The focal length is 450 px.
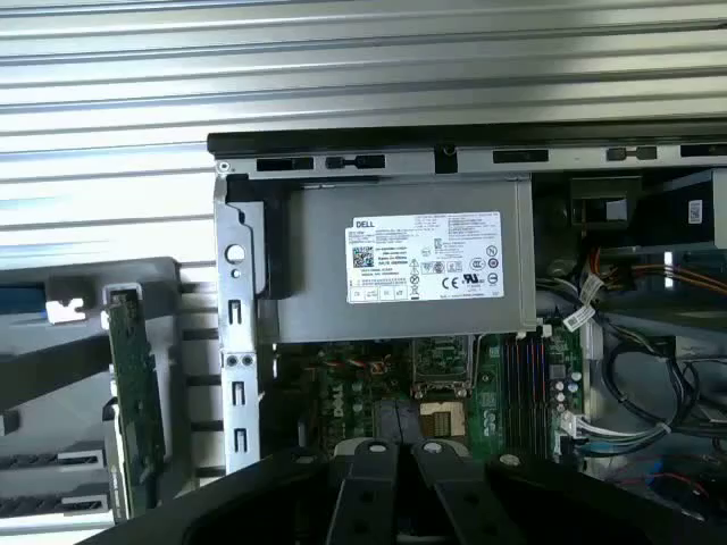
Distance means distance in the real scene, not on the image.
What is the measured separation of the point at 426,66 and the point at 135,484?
38.7cm

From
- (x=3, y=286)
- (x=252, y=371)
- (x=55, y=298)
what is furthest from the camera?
(x=55, y=298)

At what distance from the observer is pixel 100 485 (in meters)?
0.37

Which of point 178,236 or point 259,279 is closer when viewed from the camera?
point 259,279

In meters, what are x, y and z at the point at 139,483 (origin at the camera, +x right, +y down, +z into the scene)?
(-0.159, 0.145, 0.313)

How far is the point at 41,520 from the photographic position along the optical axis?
37.7 centimetres

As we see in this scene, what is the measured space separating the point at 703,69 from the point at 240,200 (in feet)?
1.32

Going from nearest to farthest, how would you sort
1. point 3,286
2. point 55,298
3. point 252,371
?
1. point 252,371
2. point 3,286
3. point 55,298

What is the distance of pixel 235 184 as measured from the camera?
210mm

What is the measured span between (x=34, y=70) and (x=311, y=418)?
0.37 metres

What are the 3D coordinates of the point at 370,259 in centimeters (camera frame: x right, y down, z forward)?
(0.3, -0.9, 22.3)

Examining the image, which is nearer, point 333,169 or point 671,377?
point 333,169

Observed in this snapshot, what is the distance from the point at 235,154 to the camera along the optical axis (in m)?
0.21

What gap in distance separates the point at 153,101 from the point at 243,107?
7.5 centimetres

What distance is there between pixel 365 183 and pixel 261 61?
217 millimetres

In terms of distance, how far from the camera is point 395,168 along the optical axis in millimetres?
213

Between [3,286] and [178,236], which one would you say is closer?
[3,286]

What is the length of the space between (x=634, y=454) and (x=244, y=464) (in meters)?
0.34

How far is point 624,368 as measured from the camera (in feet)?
1.26

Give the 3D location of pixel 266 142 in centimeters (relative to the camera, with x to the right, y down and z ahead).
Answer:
(-4.6, -6.3, 20.9)

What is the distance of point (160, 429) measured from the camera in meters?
0.35

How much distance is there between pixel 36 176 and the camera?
0.37 meters

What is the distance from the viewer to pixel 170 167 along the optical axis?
0.37 meters
